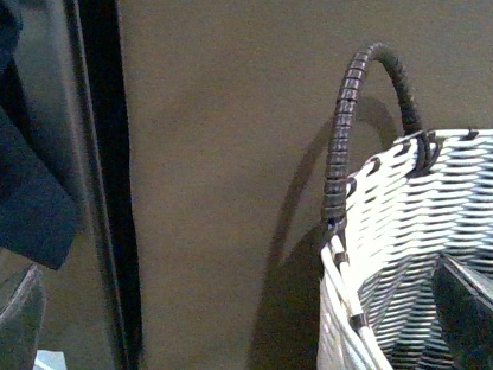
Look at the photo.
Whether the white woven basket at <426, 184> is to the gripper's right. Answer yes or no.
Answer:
Yes.
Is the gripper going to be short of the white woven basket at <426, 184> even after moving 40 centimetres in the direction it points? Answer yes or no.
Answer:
No.
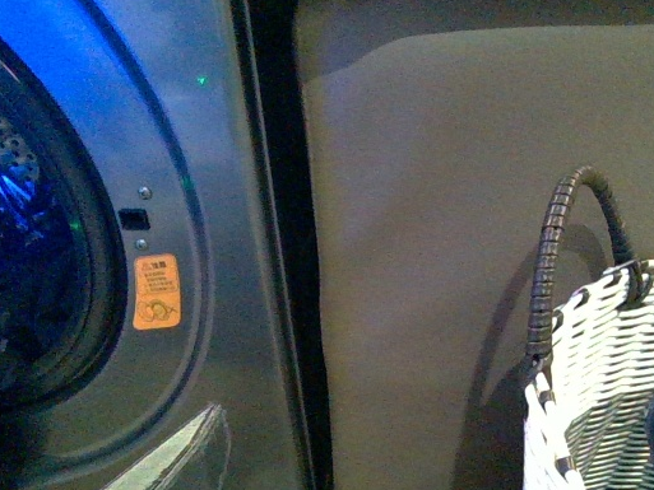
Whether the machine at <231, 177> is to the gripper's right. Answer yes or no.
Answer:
No.
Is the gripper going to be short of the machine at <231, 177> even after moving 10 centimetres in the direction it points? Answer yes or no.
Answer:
Yes.
